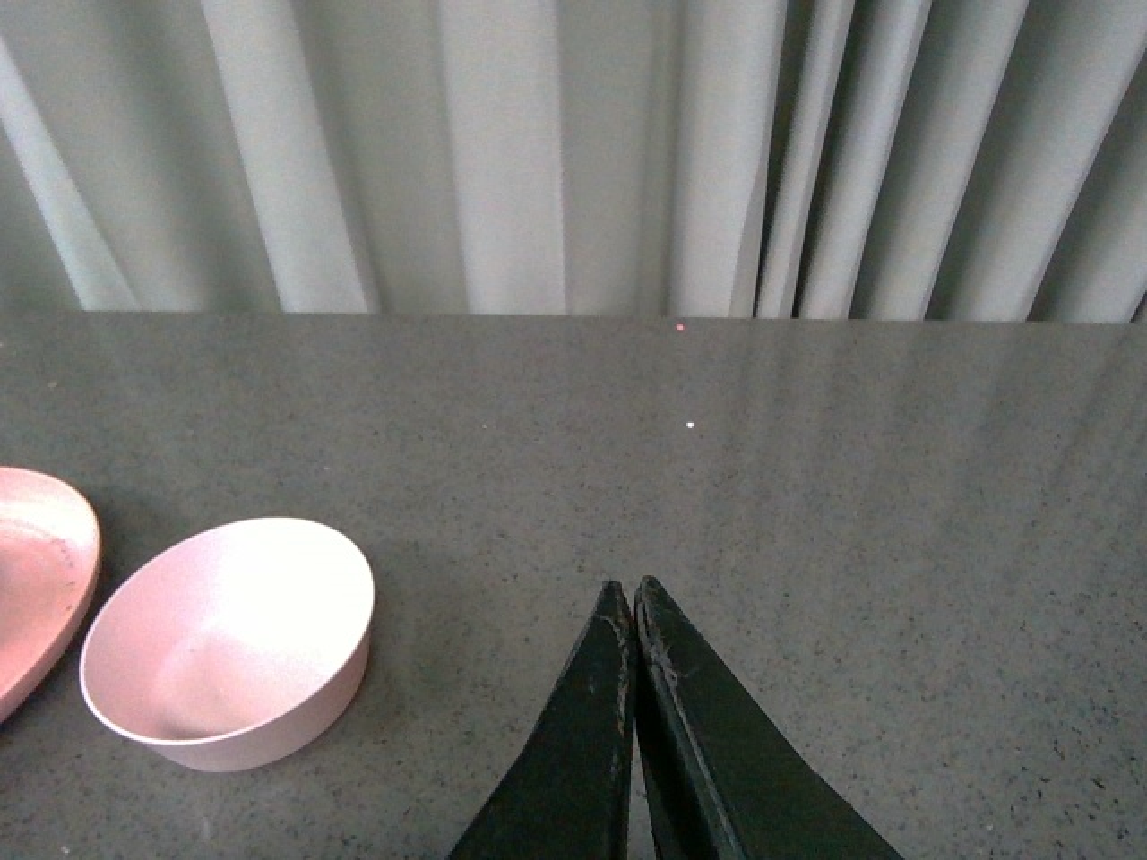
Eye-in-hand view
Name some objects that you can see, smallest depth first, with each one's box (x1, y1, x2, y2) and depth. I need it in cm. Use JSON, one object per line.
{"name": "pink plate", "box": [81, 518, 375, 770], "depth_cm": 35.2}
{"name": "pink plate", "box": [0, 468, 100, 722], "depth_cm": 40.3}
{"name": "white curtain", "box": [0, 0, 1147, 321], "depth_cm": 55.3}

